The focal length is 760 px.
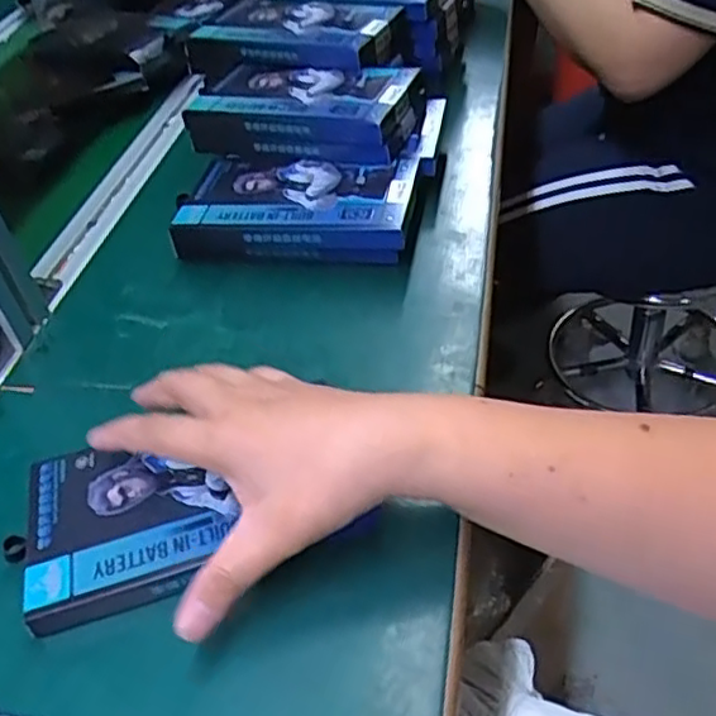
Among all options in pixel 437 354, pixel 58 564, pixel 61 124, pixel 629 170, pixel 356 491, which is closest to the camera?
pixel 356 491

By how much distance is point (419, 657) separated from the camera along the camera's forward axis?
1.043 ft

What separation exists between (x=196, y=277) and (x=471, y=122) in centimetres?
29.3

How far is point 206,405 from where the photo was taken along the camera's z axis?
0.361m

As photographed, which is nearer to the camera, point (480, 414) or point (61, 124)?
point (480, 414)

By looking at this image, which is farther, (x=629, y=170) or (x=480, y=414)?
(x=629, y=170)

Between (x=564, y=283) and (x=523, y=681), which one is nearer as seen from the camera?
(x=523, y=681)

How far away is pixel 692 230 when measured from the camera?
3.070ft

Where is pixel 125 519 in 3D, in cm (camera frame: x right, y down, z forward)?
(-11.3, 7.8, 36.8)

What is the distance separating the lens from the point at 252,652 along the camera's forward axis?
325mm

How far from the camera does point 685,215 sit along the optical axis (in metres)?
0.925

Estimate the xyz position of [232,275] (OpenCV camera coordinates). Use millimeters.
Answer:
(-89, -59, 538)

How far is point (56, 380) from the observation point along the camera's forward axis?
47.8 centimetres

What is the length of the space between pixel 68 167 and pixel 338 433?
54.1 cm

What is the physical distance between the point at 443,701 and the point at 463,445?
103mm

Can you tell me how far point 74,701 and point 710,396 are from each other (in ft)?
3.854

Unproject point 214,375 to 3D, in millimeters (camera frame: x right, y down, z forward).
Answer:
(-72, 9, 382)

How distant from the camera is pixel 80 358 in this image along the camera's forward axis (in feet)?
1.605

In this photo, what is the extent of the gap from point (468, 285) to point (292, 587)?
24.0 centimetres

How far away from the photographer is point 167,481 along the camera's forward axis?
1.253 feet

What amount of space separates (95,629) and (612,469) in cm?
23.9

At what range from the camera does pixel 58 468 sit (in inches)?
15.59

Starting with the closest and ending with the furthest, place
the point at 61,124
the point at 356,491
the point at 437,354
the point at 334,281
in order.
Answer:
the point at 356,491
the point at 437,354
the point at 334,281
the point at 61,124
